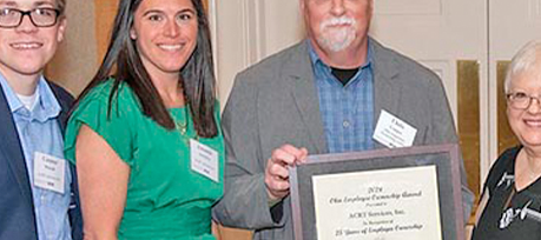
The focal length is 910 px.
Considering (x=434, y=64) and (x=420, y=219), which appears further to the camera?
(x=434, y=64)

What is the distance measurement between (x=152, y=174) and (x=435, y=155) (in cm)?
72

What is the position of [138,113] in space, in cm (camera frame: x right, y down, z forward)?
(-33, -2, 235)

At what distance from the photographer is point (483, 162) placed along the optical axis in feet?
14.3

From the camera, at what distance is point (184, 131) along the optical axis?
8.03 ft

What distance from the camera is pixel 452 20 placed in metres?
4.31

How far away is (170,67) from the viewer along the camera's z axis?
2.42 meters

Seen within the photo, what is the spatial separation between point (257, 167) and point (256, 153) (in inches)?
1.6

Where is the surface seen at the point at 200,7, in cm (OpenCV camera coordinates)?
(-19, -31, 250)

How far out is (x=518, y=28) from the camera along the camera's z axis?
4.20 meters

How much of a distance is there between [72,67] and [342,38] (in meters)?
2.10

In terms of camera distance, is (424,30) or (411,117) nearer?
(411,117)

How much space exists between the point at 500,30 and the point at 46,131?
8.19 ft

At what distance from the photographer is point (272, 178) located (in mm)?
2356

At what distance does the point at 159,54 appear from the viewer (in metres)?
2.40

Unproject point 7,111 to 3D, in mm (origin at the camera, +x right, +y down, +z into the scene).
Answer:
(-637, -23, 2301)

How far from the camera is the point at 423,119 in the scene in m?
2.54

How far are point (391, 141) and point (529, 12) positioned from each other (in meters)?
2.00

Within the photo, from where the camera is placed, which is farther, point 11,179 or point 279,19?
point 279,19

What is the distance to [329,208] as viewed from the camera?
232 centimetres

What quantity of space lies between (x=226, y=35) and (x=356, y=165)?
2231mm
